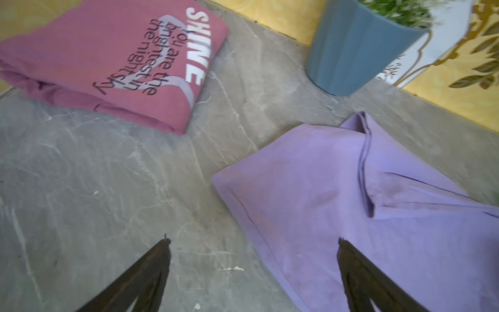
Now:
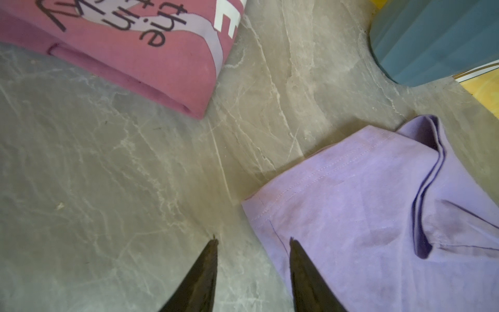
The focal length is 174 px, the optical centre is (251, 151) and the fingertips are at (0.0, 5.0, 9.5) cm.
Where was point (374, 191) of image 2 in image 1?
[315, 165]
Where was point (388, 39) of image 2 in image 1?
[315, 65]
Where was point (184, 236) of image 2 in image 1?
[172, 208]
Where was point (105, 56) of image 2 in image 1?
[124, 104]
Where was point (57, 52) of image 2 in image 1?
[99, 108]
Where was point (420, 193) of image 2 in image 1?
[361, 167]
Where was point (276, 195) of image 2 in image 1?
[237, 173]
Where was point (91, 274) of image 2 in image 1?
[111, 232]
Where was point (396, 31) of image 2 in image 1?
[316, 61]
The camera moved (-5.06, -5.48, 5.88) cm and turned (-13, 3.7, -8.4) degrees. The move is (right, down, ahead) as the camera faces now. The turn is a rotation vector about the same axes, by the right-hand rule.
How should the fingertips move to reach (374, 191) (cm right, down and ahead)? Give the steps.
In image 1: (315, 165)
Lens distortion: small
Corrected for the turn = (315, 165) rotated by (13, -3.7, 8.4) degrees = (303, 134)
Disparity in x = 303 − 374 = -71 px
Pixels from centre = 303 − 251 = 52 px
Depth = (focal length × move right − pixels from centre × move ahead) ÷ disparity = (174 × (-5.06) − 52 × 5.88) ÷ (-71) = (-880.44 − 305.76) ÷ (-71) = -1186.2 ÷ (-71) = 16.7 cm
Right of the camera ≈ 11.8 cm
Down from the camera ≈ 3.7 cm
From the fingertips = (right, down, depth) − fingertips = (11.8, 3.7, 16.7) − (0.0, 5.0, 9.5) = (11.8, -1.3, 7.2) cm
Would the fingertips close on that exact spot? no
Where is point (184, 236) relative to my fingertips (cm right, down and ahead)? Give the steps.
In image 1: (172, 208)
Lens distortion: small
Corrected for the turn = (172, 208) rotated by (13, -3.7, 8.4) degrees = (157, 155)
Disparity in y = 155 − 236 = -81 px
Pixels from centre = 155 − 151 = 4 px
Depth = (focal length × move down − pixels from centre × move ahead) ÷ disparity = (174 × (-5.48) − 4 × 5.88) ÷ (-81) = (-953.52 − 23.52) ÷ (-81) = -977.04 ÷ (-81) = 12.1 cm
Right of the camera ≈ -4.6 cm
Down from the camera ≈ 5.5 cm
From the fingertips = (right, down, depth) − fingertips = (-4.6, 5.5, 12.1) − (0.0, 5.0, 9.5) = (-4.6, 0.5, 2.6) cm
Would the fingertips close on that exact spot? no
